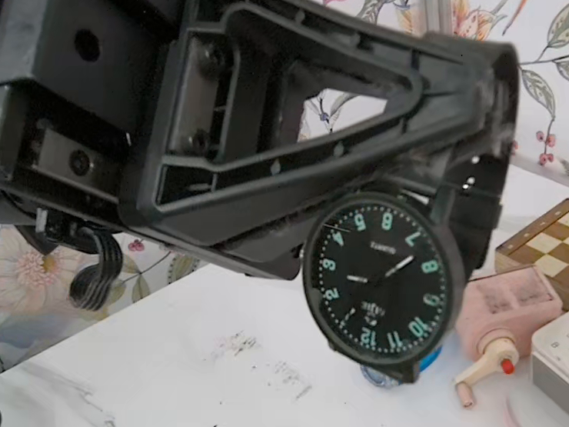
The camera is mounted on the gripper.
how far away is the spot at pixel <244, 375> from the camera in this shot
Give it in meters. 0.517 m
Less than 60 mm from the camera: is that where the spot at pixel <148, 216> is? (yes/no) No
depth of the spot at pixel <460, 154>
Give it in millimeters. 110 mm
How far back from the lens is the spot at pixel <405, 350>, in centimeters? 11.3 cm
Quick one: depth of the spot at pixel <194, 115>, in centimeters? 12.9 cm
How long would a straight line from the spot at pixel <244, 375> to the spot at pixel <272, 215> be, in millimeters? 422 mm
